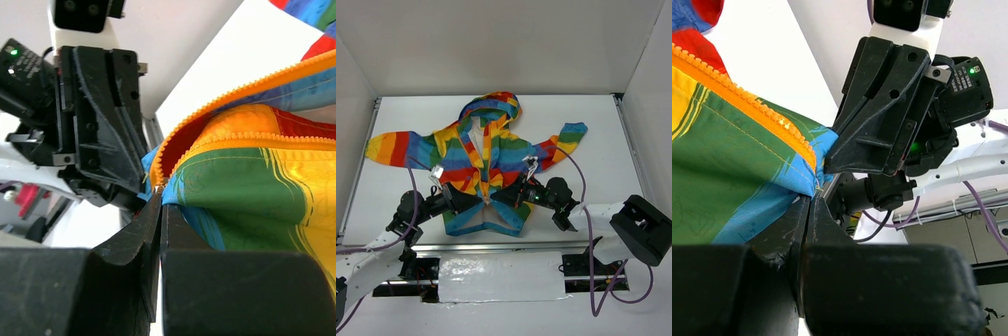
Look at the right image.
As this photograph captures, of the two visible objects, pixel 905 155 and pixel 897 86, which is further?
pixel 905 155

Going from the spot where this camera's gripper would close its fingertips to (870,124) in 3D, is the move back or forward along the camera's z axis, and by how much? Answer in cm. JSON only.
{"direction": "forward", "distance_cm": 5.5}

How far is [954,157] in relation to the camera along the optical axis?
38.1cm

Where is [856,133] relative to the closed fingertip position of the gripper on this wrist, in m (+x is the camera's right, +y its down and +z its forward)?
(0.027, -0.041, 0.036)

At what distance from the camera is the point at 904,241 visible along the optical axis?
908 millimetres

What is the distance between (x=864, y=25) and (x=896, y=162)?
579 mm

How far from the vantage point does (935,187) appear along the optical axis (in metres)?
0.49

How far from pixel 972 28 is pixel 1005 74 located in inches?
5.26

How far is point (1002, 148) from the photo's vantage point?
0.39m

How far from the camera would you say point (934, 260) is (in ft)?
0.11

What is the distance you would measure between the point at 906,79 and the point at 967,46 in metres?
0.56

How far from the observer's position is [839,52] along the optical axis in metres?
0.74

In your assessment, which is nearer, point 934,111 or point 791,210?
point 791,210

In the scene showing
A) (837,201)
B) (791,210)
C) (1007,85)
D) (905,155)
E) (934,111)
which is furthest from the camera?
(1007,85)

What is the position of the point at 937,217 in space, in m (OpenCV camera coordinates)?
(0.285, 0.145, 0.821)

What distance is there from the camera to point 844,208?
0.54m

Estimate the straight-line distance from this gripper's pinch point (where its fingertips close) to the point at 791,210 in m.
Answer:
0.03

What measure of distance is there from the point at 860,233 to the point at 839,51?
47.4 centimetres

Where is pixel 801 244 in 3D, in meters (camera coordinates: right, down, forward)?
(-0.012, 0.023, 0.082)

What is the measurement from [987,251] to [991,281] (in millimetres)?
354

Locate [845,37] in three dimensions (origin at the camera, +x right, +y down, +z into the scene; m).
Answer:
(0.013, -0.339, 0.717)

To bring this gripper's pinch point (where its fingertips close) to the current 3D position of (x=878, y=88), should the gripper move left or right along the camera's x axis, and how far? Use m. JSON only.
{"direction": "right", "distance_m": 0.045}

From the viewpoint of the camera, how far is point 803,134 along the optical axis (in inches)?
5.98

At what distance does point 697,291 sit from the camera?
2.9 centimetres

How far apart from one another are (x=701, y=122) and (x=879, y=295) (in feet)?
0.44

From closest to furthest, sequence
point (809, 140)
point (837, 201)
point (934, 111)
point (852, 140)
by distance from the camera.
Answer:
point (809, 140)
point (852, 140)
point (934, 111)
point (837, 201)
